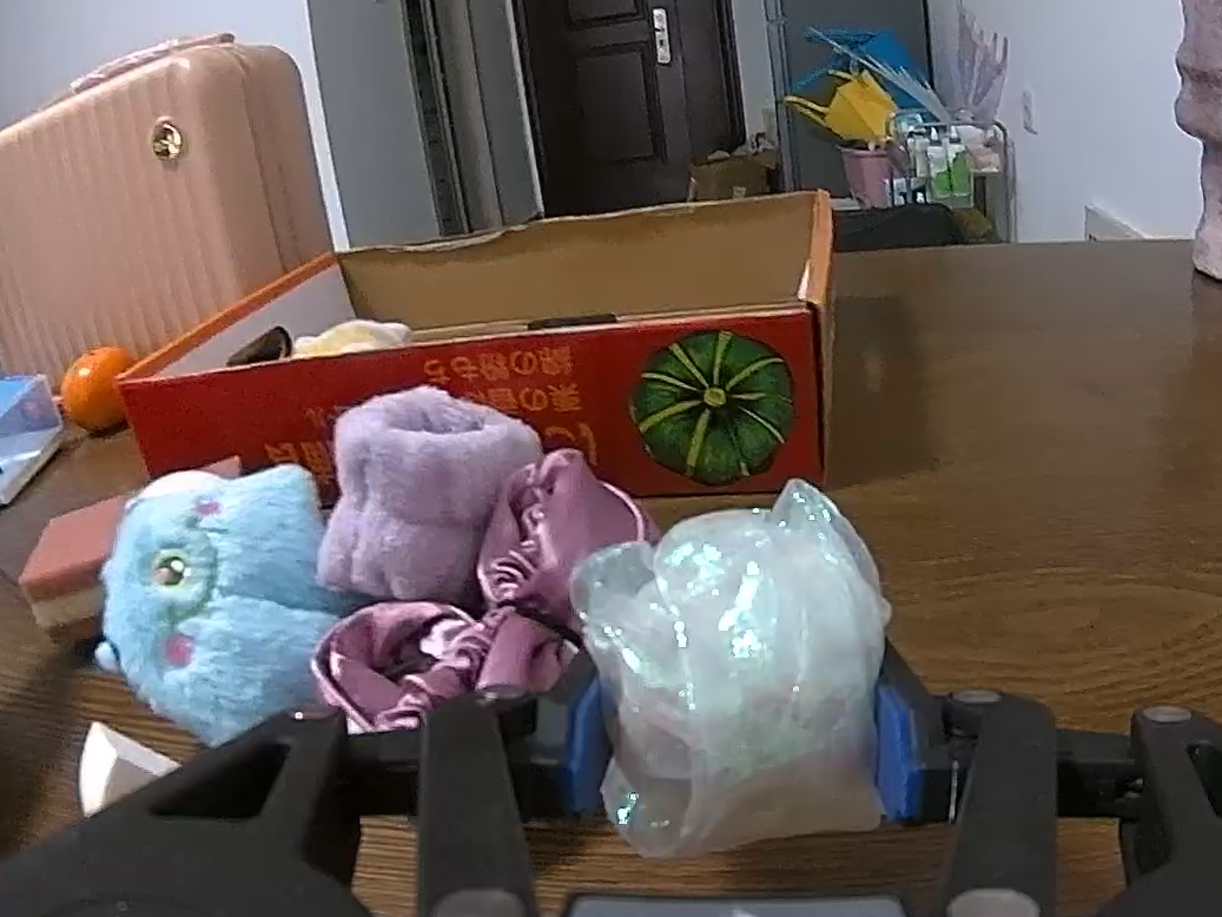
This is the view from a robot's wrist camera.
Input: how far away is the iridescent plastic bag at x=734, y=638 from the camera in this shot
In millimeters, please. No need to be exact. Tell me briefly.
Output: I'd estimate 116 millimetres.
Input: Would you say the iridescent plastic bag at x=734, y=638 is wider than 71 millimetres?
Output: No
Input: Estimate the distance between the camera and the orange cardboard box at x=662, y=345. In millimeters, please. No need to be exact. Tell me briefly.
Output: 299 millimetres or so.
